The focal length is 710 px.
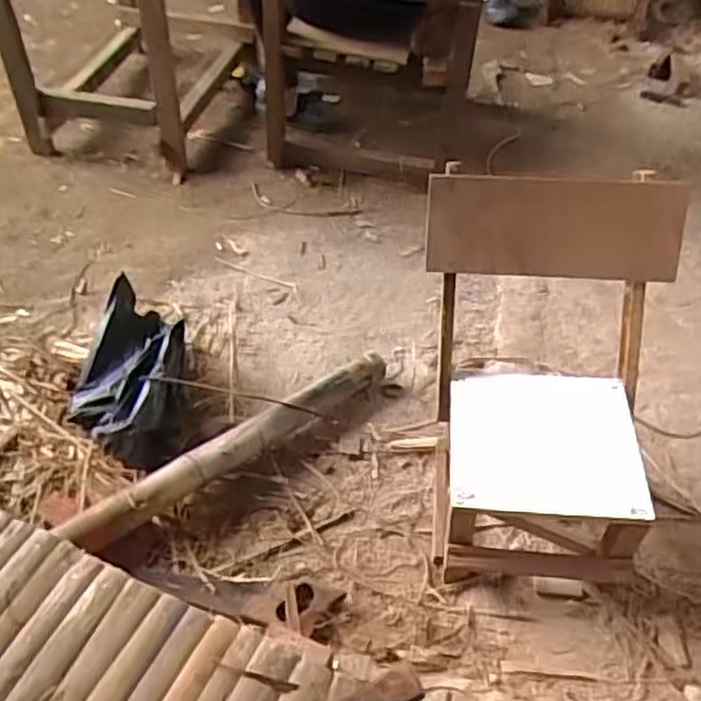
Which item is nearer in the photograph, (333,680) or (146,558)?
(333,680)

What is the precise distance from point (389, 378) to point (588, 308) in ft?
1.690

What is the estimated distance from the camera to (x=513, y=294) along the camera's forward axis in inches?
64.07

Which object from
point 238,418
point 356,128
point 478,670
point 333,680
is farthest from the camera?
point 356,128

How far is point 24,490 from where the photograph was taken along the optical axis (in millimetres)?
1225

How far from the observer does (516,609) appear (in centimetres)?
112.6

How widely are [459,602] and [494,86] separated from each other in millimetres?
1822

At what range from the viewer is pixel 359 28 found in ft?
5.386

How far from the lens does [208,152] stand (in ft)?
6.367

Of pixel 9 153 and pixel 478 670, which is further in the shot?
pixel 9 153

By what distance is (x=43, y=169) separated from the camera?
1.959m

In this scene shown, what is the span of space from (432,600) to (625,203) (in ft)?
2.293

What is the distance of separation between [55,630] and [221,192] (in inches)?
57.45

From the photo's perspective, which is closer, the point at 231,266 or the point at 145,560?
the point at 145,560

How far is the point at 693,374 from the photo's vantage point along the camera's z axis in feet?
4.847

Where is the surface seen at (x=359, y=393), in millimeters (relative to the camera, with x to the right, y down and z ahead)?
(17, 84, 1377)

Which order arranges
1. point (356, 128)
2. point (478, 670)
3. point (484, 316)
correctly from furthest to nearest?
point (356, 128)
point (484, 316)
point (478, 670)

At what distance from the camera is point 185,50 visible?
245.4cm

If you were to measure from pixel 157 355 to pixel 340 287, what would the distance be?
512mm

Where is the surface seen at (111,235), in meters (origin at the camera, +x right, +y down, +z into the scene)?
(-0.591, -0.286, 1.749)

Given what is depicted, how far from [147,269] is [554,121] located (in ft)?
4.306

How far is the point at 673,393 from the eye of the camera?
1448 millimetres

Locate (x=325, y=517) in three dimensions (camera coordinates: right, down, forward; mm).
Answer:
(-45, 292, 1232)
